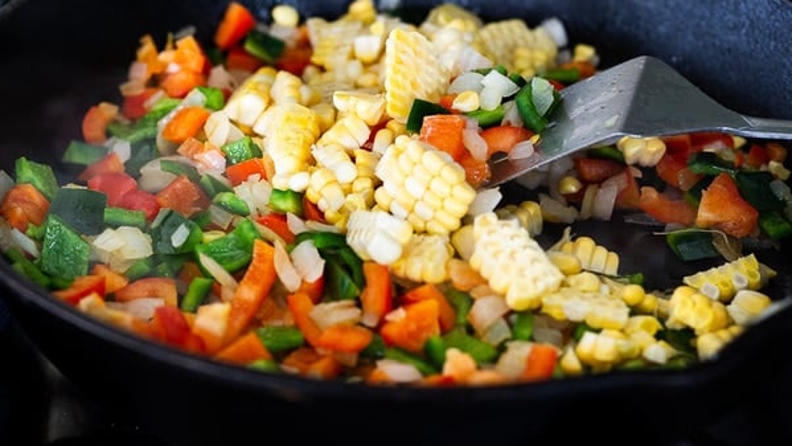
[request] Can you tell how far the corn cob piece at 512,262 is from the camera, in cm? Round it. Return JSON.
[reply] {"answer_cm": 50}
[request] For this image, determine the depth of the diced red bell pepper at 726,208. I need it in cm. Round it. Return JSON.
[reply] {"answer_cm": 56}
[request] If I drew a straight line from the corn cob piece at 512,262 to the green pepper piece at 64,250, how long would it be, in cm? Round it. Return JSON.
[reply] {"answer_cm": 14}
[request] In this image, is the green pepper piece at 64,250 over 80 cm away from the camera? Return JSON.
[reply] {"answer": false}
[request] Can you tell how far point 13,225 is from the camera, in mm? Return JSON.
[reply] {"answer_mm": 536}
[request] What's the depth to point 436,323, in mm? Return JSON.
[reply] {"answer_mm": 496}
